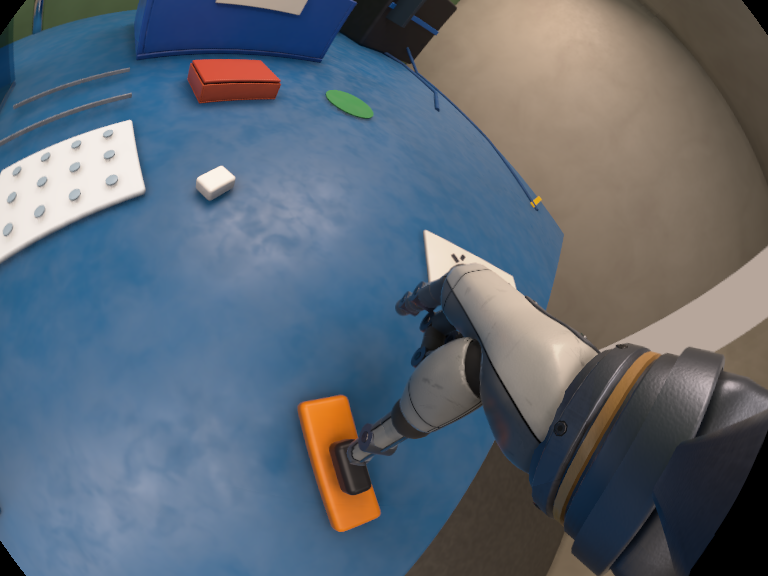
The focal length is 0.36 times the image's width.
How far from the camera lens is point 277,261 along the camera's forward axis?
0.269 meters

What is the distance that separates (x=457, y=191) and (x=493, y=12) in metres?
2.396

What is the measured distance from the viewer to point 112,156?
7.13 inches

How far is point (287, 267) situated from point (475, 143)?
1.003m

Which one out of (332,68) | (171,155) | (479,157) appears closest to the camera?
(171,155)

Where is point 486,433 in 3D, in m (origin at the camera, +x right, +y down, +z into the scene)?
(0.134, 0.190, 0.310)

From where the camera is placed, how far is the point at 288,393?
0.215 meters

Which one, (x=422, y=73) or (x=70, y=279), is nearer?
(x=70, y=279)

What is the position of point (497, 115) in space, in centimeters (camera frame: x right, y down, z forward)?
(95.2, -144.7, 187.5)

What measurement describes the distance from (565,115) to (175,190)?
242.8cm

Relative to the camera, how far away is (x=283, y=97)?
422mm

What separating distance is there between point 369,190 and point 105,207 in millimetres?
361

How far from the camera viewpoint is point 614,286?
178.7 centimetres

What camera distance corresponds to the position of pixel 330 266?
30.3cm

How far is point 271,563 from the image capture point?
0.421 feet

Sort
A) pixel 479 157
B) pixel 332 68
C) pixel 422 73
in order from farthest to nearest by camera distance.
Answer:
pixel 422 73 → pixel 479 157 → pixel 332 68

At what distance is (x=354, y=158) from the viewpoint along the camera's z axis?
0.434 meters

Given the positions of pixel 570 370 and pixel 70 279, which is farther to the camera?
pixel 70 279

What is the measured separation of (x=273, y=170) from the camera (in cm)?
32.3

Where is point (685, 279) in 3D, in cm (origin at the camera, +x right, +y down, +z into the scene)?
(248.0, -7.0, 129.7)

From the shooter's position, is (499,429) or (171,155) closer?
(499,429)

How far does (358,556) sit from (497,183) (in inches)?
38.50

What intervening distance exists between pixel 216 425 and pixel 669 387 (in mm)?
248
